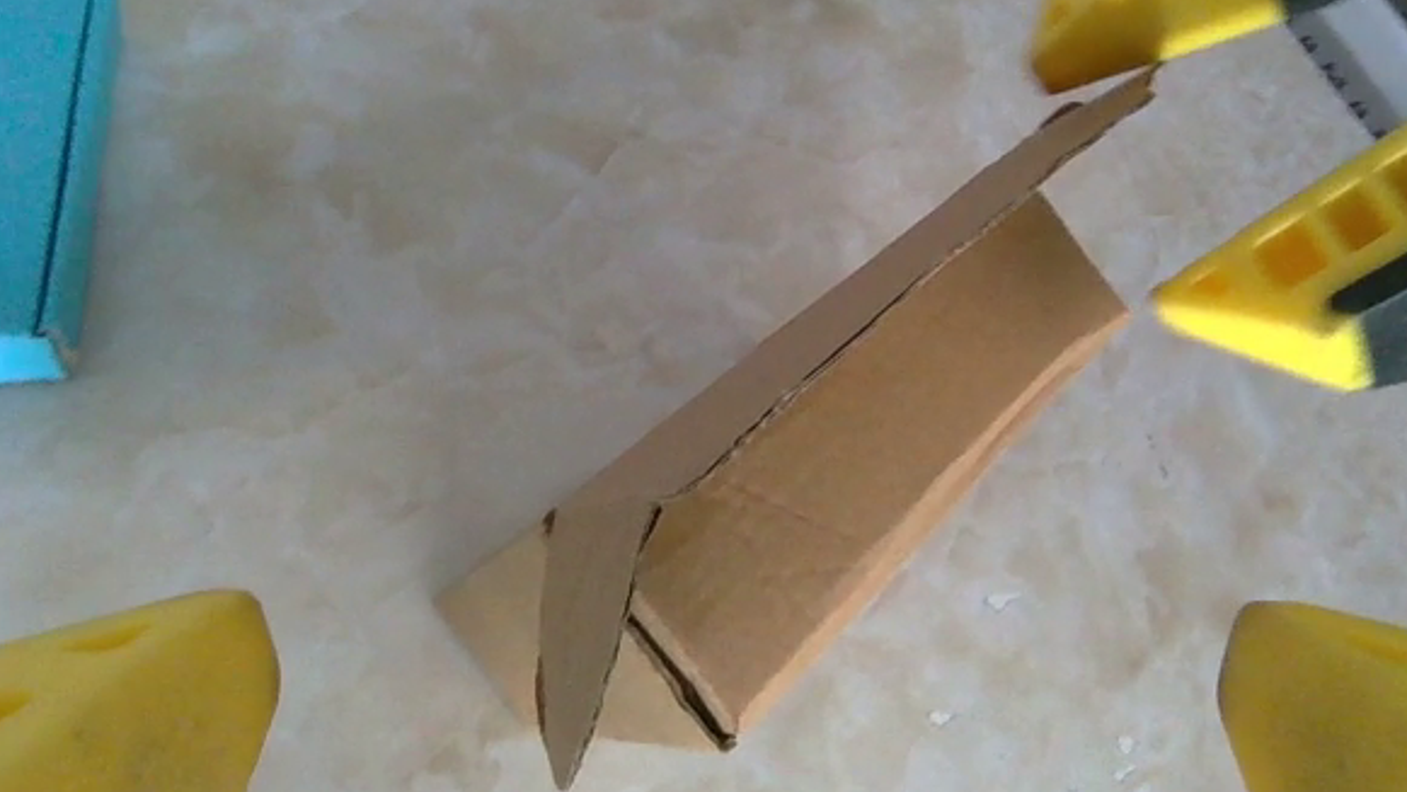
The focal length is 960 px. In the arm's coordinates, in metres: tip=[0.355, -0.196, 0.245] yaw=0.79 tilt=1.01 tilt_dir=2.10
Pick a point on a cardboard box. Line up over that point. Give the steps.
Cardboard box: pixel (672, 599)
Where the gripper would land: (450, 759)
Error right in the image ≈ 0.015 m
Error up in the image ≈ 0.019 m
Image right, in the arm's axes = (cos(yaw), sin(yaw)) = (cos(0.79), sin(0.79)) = (0.704, 0.710)
Image up, in the arm's axes = (-sin(yaw), cos(yaw)) = (-0.710, 0.704)
Move = error right × image right + error up × image up = 0.015 × (0.704, 0.710) + 0.019 × (-0.710, 0.704) = (-0.003, 0.024) m
New position = tip + move = (0.355, -0.196) + (-0.003, 0.024) = (0.352, -0.172) m
Distance to move = √((-0.003)² + 0.024²) = 0.024 m
Already lined up (within 0.02 m)? 0.024 ≥ 0.02, so no
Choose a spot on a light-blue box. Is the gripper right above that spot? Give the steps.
Light-blue box: pixel (47, 18)
Where the gripper would land: (450, 759)
Error right in the image ≈ -0.160 m
Error up in the image ≈ 0.204 m
Image right, in the arm's axes = (cos(yaw), sin(yaw)) = (cos(0.79), sin(0.79)) = (0.704, 0.710)
Image up, in the arm's axes = (-sin(yaw), cos(yaw)) = (-0.710, 0.704)
Move = error right × image right + error up × image up = -0.160 × (0.704, 0.710) + 0.204 × (-0.710, 0.704) = (-0.257, 0.030) m
New position = tip + move = (0.355, -0.196) + (-0.257, 0.030) = (0.098, -0.166) m
Distance to move = √((-0.257)² + 0.030²) = 0.259 m
Lined up (within 0.02 m)? 0.259 ≥ 0.02, so no
